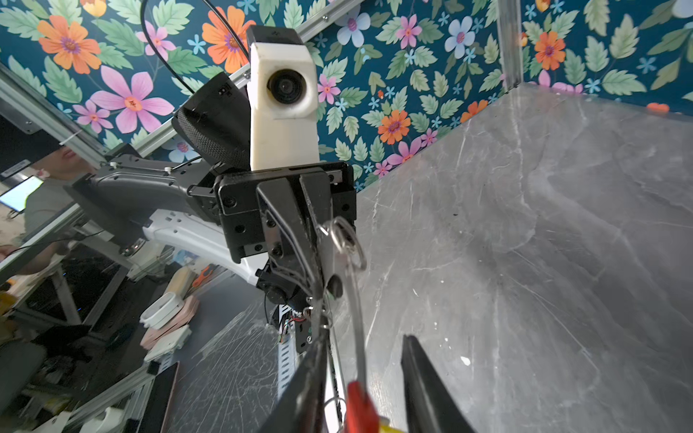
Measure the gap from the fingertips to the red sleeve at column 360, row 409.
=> Around 2.0 cm to the red sleeve at column 360, row 409.
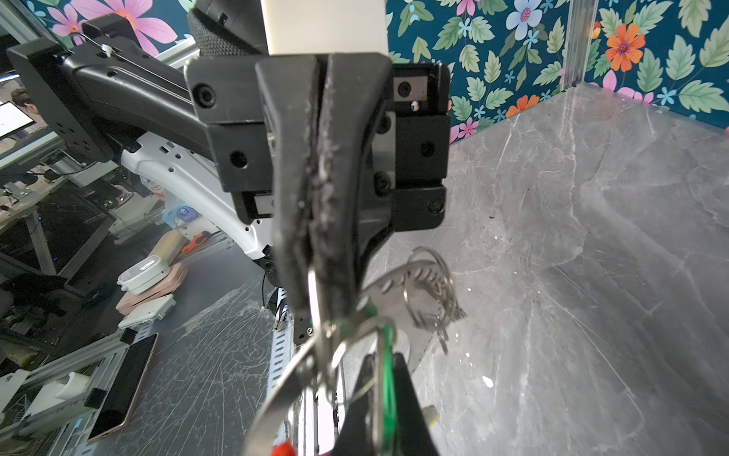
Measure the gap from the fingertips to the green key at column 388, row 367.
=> Around 1.6 cm to the green key at column 388, row 367.
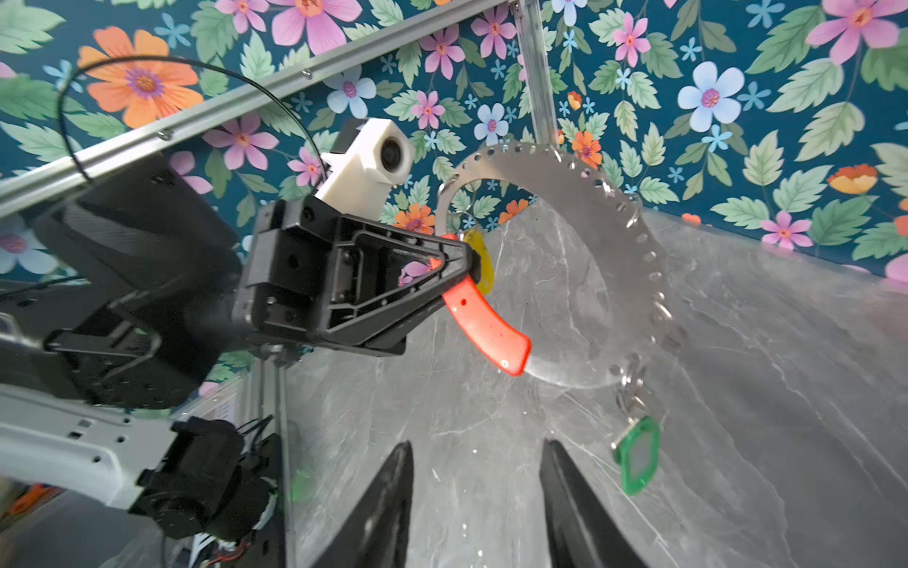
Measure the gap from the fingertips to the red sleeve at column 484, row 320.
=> Around 6.0 cm to the red sleeve at column 484, row 320.
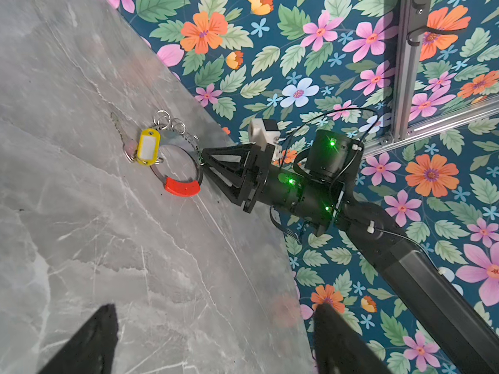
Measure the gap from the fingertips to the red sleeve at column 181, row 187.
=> Around 27.6 cm to the red sleeve at column 181, row 187.
